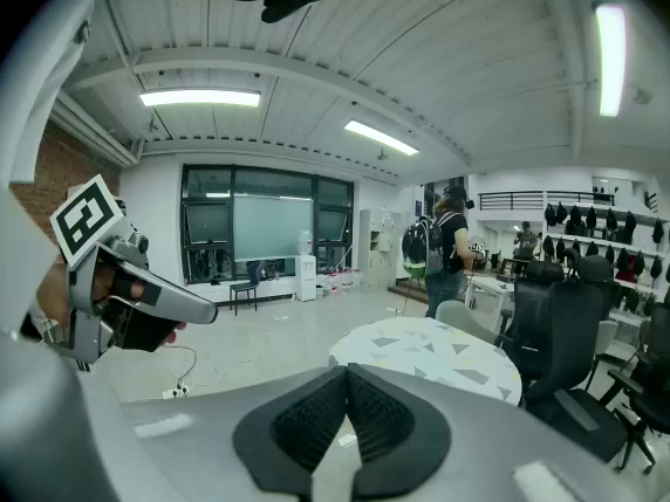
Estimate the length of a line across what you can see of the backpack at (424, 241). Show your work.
True size ≈ 28.2 cm
Opposite edges: (404, 236), (442, 247)
Size in the image = √((442 − 404)² + (247 − 236)²) = 40 px
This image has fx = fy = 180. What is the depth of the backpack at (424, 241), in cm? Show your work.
Depth = focal length × true size ÷ size in the image = 180 × 28.2 ÷ 40 = 126.9 cm
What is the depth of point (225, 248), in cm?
295.6
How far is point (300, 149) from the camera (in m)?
2.858
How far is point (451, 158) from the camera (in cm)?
271.3
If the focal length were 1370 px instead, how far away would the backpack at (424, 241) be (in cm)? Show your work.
Depth = focal length × true size ÷ size in the image = 1370 × 28.2 ÷ 40 = 965.9 cm
